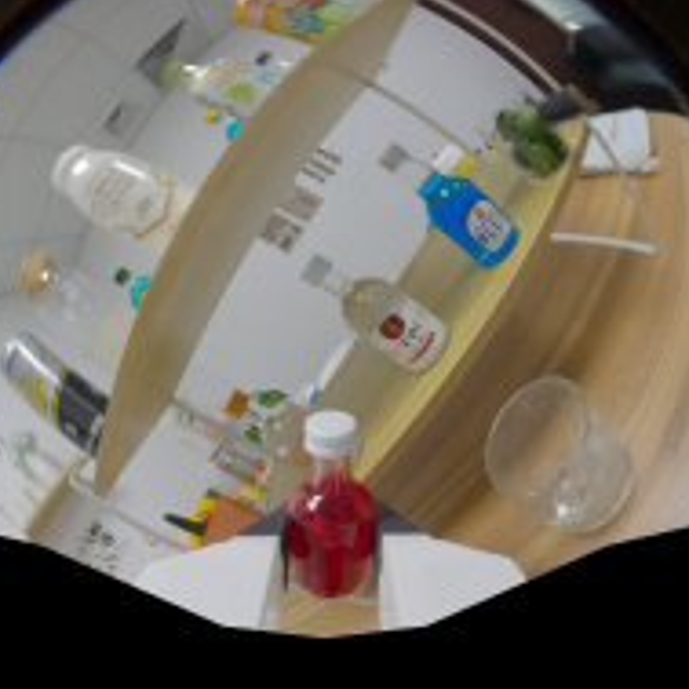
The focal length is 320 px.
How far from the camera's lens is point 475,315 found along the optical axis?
7.23 inches

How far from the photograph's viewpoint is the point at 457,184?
0.167 metres

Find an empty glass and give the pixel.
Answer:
(555,453)

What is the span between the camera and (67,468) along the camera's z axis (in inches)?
24.73

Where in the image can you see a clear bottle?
(395, 322)

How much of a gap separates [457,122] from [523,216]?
225.0 cm

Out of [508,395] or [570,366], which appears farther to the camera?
[508,395]

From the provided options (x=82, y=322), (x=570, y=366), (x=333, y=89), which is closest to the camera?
(x=82, y=322)

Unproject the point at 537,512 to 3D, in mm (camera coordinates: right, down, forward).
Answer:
(104, 87, 127)

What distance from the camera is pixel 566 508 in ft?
0.373

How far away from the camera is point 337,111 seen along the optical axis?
0.250 m

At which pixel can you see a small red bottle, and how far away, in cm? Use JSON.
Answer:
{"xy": [333, 530], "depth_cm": 8.8}

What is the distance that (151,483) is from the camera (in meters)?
0.980

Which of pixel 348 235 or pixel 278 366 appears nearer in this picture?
pixel 348 235

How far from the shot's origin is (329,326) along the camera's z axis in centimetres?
203.4

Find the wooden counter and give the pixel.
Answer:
[628,308]

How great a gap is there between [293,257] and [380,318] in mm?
1817

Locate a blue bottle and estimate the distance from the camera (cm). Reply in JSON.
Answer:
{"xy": [468, 216], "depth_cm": 16.9}

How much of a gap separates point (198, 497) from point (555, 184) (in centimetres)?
139.1

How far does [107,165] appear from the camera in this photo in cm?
13.4

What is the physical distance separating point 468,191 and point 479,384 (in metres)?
0.273

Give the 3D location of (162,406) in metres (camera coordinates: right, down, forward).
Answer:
(-0.205, 0.070, 0.314)
